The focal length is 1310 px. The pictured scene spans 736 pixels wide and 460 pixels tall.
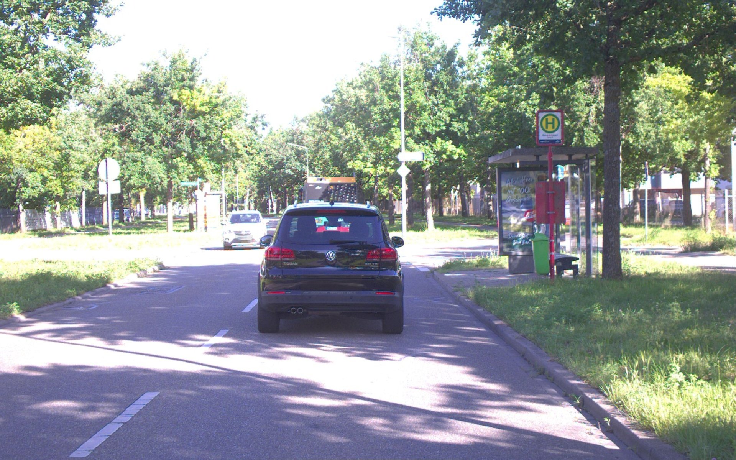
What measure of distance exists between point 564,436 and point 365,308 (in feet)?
22.1

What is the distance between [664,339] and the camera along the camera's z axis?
13293 millimetres

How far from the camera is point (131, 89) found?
66069mm

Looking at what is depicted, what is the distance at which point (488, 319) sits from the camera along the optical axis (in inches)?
755

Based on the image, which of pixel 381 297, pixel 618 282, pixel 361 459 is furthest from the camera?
pixel 618 282

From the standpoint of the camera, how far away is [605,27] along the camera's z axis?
24735mm

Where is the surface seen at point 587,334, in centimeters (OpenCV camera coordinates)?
(235, 114, 1391)

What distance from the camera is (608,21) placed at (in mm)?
22709

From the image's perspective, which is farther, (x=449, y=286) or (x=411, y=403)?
(x=449, y=286)

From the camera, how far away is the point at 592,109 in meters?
55.2

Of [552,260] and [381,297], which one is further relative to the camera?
[552,260]

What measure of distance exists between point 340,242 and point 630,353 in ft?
14.1

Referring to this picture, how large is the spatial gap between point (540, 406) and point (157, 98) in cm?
5602

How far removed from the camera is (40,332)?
17.7m

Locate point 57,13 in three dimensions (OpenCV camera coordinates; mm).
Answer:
(-7345, -5029, 31345)

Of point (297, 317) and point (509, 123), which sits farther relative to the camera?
point (509, 123)

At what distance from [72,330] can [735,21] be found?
1174cm

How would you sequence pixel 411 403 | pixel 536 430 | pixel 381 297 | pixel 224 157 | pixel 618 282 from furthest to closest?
1. pixel 224 157
2. pixel 618 282
3. pixel 381 297
4. pixel 411 403
5. pixel 536 430

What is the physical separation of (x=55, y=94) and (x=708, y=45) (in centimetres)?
1498

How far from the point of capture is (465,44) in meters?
60.4

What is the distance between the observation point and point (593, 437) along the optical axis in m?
8.96

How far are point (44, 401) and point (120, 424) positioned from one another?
5.50 feet

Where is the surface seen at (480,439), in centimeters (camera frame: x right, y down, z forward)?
(78, 144, 892)
